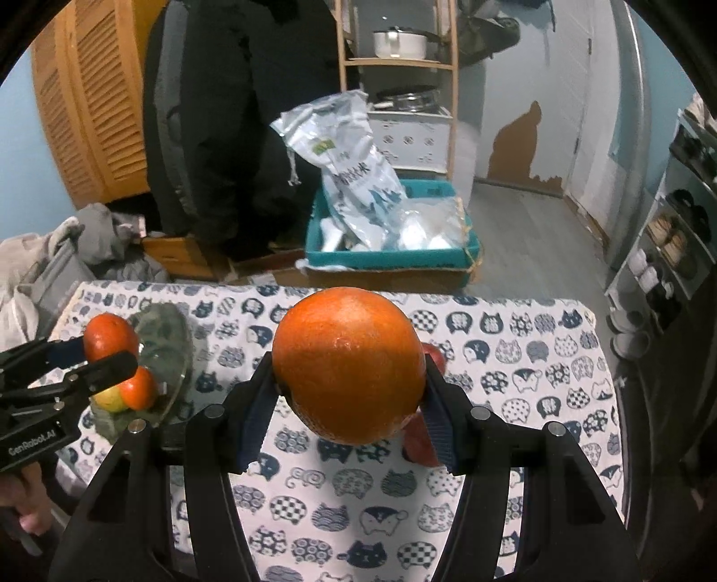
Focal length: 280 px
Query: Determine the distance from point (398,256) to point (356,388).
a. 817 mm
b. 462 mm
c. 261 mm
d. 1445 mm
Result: b.
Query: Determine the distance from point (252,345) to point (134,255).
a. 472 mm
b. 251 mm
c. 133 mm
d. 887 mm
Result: d.
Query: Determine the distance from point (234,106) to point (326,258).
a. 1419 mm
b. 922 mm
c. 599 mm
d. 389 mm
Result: d.
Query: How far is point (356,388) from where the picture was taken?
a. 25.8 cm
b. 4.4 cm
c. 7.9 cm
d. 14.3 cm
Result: c.
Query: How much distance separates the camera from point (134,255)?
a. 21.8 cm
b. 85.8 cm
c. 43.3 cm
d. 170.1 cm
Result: b.
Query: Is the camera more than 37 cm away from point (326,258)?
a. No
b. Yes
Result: b.
